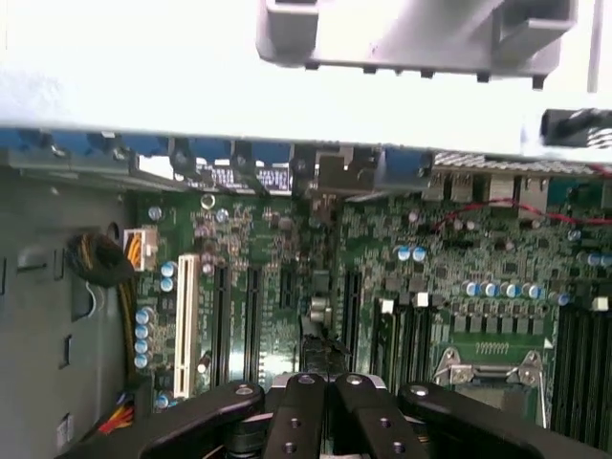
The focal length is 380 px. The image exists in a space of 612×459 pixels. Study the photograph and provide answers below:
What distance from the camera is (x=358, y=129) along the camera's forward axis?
87mm

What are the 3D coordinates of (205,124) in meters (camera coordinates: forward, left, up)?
(0.086, 0.023, 0.025)

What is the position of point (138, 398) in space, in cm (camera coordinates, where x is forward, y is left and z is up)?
(21.7, 9.7, -9.6)

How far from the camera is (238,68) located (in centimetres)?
8.6

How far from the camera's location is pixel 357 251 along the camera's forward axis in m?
0.240

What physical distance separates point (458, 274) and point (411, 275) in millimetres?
31

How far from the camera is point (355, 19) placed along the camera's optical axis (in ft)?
0.819

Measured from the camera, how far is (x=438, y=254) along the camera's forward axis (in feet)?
0.794

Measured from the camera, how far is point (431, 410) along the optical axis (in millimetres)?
93

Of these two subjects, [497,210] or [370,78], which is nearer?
[370,78]

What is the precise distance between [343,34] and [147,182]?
0.541ft

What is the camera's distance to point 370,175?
12.8 centimetres

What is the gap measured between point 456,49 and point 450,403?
0.240 meters

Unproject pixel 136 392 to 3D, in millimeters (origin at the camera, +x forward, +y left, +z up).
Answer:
(217, 98, -92)

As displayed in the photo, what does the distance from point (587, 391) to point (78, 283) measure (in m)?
0.316

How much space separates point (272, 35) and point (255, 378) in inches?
8.53

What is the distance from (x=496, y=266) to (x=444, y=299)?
4.2 centimetres

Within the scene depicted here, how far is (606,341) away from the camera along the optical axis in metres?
0.245

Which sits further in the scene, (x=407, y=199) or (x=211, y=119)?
(x=407, y=199)

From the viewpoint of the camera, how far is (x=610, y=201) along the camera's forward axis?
222 millimetres

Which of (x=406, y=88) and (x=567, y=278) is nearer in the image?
(x=406, y=88)
